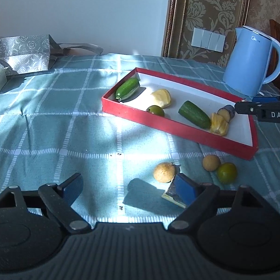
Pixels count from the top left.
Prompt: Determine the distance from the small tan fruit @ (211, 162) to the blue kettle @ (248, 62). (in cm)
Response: 42.9 centimetres

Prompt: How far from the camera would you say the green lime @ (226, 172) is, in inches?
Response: 9.2 inches

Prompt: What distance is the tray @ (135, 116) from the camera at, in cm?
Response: 31.4 centimetres

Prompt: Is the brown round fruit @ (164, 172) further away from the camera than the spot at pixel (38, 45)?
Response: nope

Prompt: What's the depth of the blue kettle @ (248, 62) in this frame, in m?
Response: 0.449 metres

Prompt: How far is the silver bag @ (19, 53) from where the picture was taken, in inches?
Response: 15.4 inches

